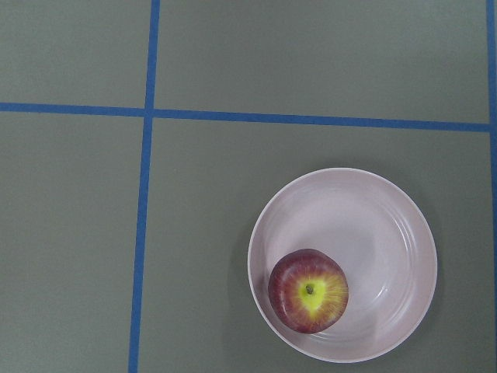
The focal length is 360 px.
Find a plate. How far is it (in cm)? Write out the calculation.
Position in the image: (349, 214)
Endpoints: (248, 265), (436, 265)
Span in the image = 436 - 248 = 188 px
Physical span ≈ 20.0 cm
Distance from the camera = focal length × physical span / span in the image = 360 × 20.0 / 188 = 38.3 cm
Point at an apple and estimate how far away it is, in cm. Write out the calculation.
Position in the image: (307, 287)
Endpoints: (285, 255), (331, 325)
Span in the image = √((331 - 285)² + (325 - 255)²) = 84 px
Physical span ≈ 7.4 cm
Distance from the camera = focal length × physical span / span in the image = 360 × 7.4 / 84 = 31.7 cm
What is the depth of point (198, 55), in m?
0.420
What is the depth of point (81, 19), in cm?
42.1
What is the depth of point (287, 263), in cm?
34.3
